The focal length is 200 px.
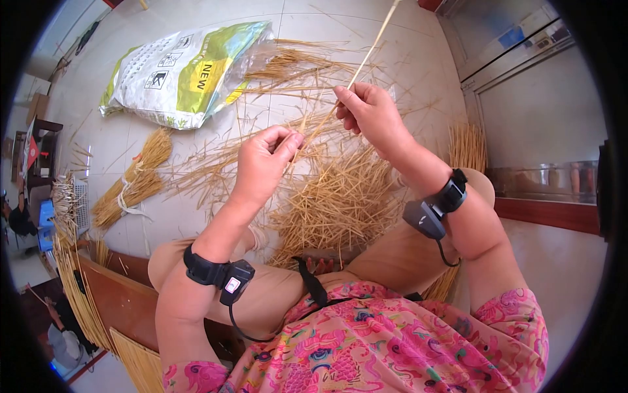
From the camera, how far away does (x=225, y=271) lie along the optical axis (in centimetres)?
23.9

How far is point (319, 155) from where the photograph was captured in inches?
27.22

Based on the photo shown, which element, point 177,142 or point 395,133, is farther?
point 177,142

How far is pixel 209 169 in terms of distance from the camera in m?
0.70

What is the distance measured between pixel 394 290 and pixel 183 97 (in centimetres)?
90.3

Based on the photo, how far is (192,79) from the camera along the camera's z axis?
1.953 feet

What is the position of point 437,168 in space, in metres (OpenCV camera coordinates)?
(0.160, -0.028, 0.209)

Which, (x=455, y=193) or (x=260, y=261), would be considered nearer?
(x=455, y=193)

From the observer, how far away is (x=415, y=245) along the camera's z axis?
332 mm

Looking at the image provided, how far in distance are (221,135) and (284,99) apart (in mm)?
276

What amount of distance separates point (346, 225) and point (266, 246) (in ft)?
1.00

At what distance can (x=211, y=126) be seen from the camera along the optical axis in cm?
69.4

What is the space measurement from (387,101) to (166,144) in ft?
2.55

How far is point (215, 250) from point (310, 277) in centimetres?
27.5

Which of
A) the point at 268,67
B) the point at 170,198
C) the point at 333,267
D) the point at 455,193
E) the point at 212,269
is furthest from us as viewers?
the point at 170,198

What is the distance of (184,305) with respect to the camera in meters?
0.20

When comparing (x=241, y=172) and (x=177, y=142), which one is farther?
(x=177, y=142)

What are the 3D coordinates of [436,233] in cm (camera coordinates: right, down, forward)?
(17.9, 5.9, 23.3)

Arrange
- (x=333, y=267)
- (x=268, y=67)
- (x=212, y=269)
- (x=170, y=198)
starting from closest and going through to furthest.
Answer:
(x=212, y=269) → (x=333, y=267) → (x=268, y=67) → (x=170, y=198)

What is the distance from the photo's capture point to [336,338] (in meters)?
0.21

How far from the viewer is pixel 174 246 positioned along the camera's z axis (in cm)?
28.8

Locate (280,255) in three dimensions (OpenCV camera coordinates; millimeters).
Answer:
(-87, 214, 644)

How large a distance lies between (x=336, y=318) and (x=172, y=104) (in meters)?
0.84
